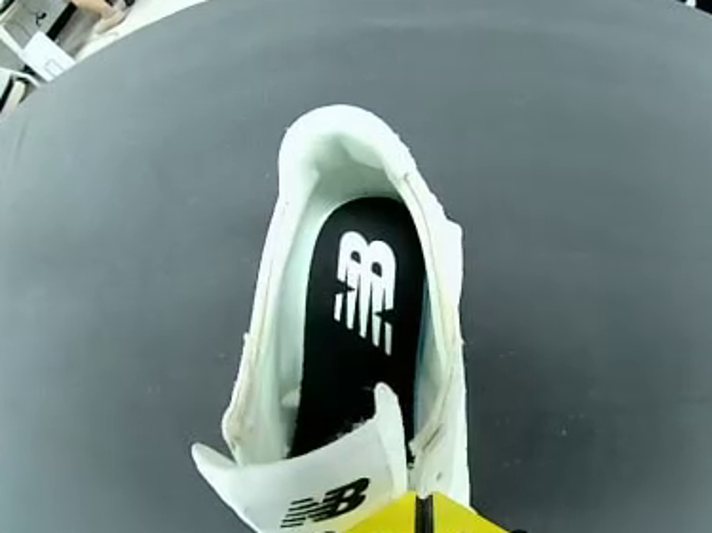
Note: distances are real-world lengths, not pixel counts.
> How far is it from the spot at (688, 399) over to the spot at (128, 365)?
Roughly 38.8cm
> Estimate the distance that separates the spot at (338, 114) and the spot at (517, 370).
Roughly 16.3cm
> Estimate the distance between the camera and the spot at (517, 370).
Roughly 20.6cm
